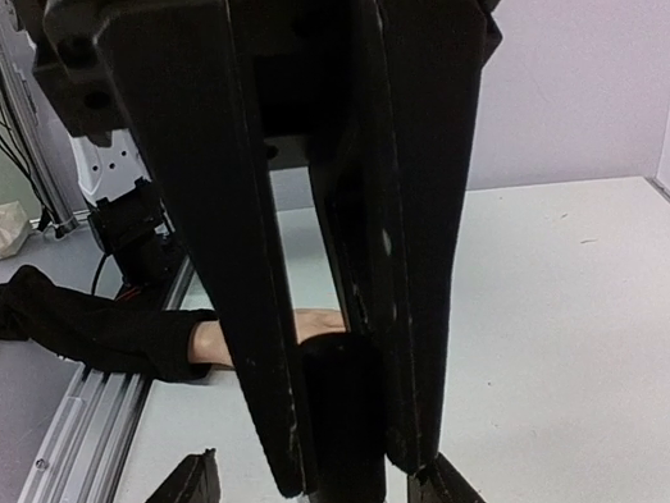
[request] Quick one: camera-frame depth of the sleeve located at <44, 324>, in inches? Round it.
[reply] 17in
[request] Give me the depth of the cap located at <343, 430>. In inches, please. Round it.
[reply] 3in
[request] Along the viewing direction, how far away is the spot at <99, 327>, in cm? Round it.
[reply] 43cm
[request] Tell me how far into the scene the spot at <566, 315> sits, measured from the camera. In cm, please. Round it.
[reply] 41cm
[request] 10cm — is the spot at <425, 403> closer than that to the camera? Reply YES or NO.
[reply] YES
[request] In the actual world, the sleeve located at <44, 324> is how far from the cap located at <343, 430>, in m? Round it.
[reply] 0.50m
